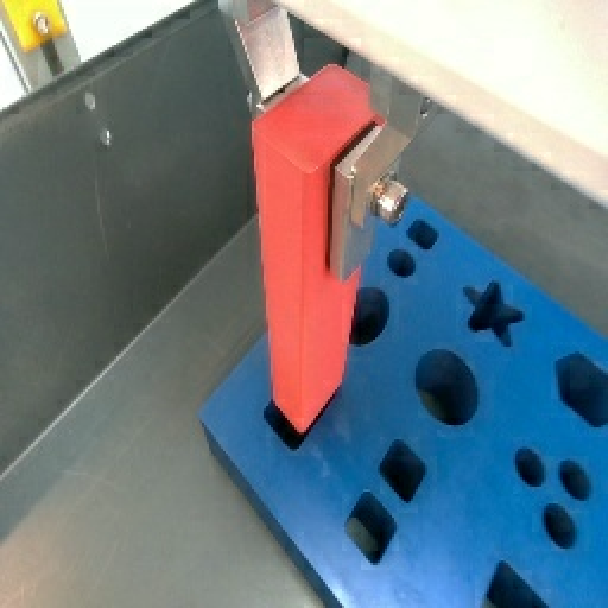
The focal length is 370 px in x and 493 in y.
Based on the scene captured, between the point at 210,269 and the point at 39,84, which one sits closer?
the point at 39,84

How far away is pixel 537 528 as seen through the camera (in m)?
0.209

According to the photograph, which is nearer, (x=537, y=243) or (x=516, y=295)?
(x=516, y=295)

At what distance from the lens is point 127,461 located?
266 millimetres

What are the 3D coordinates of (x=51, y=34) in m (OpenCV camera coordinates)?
(-0.170, -0.139, 0.253)

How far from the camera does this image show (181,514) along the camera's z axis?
25.2 centimetres

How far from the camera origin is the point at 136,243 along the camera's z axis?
0.292 m

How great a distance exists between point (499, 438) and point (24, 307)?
12.35 inches

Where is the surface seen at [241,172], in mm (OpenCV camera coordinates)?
(-53, -94, 353)

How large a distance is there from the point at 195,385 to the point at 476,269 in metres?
0.234

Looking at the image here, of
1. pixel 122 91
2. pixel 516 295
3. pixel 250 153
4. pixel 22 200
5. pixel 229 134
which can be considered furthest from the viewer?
pixel 250 153

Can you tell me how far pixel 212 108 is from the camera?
310 mm

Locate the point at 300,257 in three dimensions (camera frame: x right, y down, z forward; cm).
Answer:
(0.1, -1.2, 12.7)

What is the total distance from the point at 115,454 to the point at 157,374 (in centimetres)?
5.4

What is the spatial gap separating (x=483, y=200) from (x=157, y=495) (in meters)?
0.338

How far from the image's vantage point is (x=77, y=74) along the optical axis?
0.768 feet

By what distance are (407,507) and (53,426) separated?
0.255 metres

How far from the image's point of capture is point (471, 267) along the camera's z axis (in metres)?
0.294

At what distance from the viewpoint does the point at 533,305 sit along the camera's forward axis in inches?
11.02

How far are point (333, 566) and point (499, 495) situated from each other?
0.104 meters

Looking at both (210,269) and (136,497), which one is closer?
(136,497)

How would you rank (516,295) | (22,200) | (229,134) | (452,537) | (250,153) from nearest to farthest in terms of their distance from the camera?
(452,537) < (22,200) < (516,295) < (229,134) < (250,153)

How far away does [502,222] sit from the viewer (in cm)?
34.4
